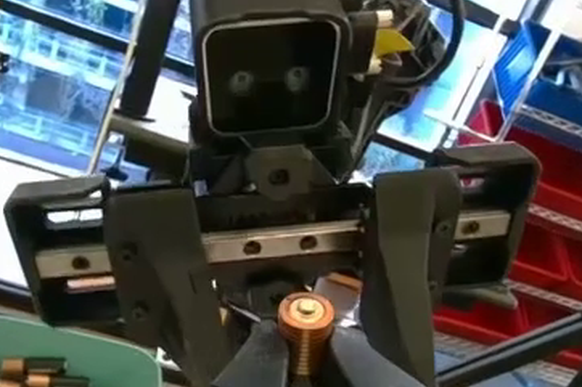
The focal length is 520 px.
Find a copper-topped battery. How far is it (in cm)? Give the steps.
Location: (304, 310)
Opposite edges: (306, 293), (306, 374)
Size in the image = 374 - 293 = 81 px
Physical size ~ 1.6 cm
Depth = focal length * physical size / size in the image = 520 * 1.6 / 81 = 10.3 cm
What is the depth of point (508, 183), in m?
0.191
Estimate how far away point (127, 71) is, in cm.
79.3
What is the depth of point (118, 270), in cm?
17.0
